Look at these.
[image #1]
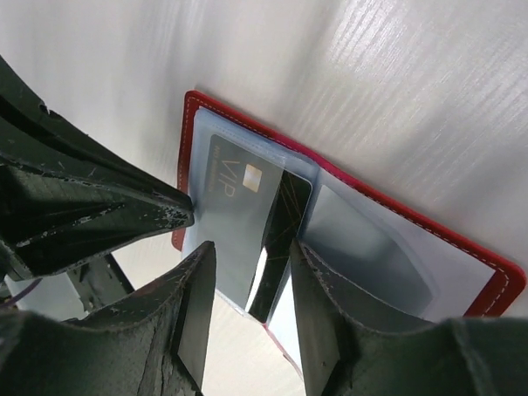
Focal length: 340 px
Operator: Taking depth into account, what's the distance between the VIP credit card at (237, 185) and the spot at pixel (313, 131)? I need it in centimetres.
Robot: 4.5
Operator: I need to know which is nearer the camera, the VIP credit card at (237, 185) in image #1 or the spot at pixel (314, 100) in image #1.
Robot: spot at pixel (314, 100) in image #1
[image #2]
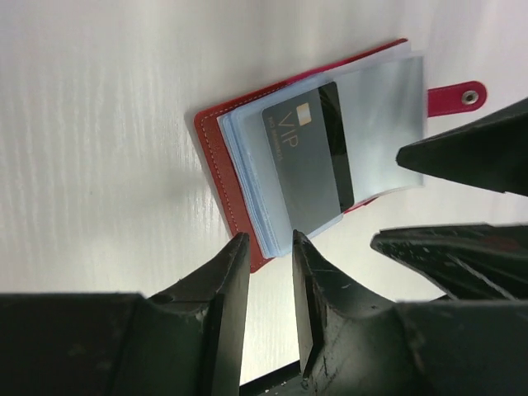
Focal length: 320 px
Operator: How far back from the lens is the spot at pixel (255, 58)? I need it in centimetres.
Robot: 17.0
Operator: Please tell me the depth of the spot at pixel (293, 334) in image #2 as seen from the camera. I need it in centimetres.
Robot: 25.2
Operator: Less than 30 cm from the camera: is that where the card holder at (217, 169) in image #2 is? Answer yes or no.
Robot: yes
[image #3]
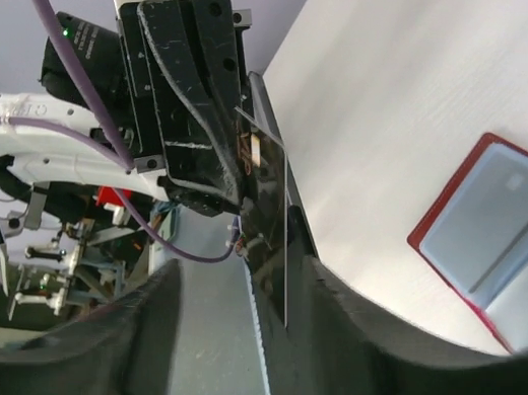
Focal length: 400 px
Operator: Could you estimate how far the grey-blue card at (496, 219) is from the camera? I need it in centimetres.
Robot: 26.6
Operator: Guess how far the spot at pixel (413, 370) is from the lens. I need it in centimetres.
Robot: 5.1
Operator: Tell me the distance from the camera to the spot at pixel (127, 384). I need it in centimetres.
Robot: 7.6
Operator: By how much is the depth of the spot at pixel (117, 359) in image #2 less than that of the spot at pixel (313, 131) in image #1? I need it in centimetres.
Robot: 10.4
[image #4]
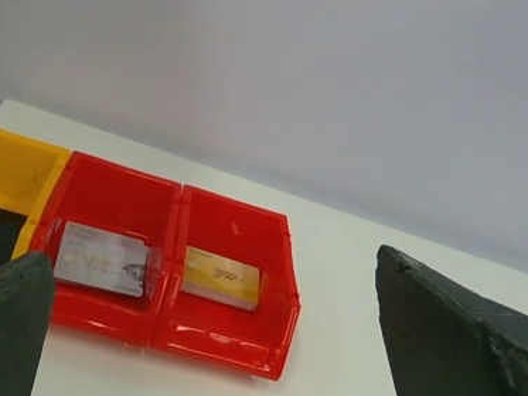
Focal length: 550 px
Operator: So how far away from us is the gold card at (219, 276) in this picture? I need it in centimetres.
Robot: 58.6
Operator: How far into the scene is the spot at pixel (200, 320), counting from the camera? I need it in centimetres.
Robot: 54.4
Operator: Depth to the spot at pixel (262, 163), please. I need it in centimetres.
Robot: 80.4
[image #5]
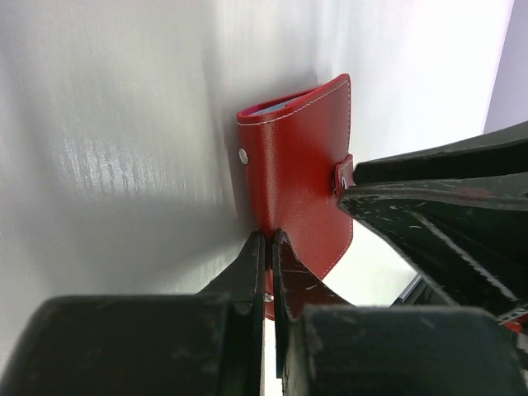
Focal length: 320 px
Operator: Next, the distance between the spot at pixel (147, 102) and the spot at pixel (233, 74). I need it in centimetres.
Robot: 3.8
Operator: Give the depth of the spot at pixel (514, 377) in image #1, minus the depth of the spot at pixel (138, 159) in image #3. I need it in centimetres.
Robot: -21.1
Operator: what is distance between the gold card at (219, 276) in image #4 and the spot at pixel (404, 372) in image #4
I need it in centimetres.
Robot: 46.5
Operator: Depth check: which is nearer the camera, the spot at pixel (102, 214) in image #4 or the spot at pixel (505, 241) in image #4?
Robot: spot at pixel (102, 214) in image #4
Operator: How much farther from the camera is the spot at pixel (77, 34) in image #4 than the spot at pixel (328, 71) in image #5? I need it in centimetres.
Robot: 52.8
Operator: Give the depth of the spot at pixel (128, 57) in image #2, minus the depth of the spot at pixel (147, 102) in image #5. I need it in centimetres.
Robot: 3.9
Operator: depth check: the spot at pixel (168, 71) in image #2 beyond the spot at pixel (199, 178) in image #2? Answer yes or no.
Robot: no
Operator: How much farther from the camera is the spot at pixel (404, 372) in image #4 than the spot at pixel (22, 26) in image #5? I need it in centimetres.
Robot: 5.5
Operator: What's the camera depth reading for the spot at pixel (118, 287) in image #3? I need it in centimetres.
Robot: 367.4
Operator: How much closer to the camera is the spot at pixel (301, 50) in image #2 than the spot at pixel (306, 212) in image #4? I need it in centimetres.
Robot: 60.8
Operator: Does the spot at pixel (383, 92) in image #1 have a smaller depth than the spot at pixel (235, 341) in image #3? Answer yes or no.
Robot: yes
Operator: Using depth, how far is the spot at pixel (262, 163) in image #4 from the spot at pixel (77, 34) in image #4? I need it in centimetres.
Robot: 30.9
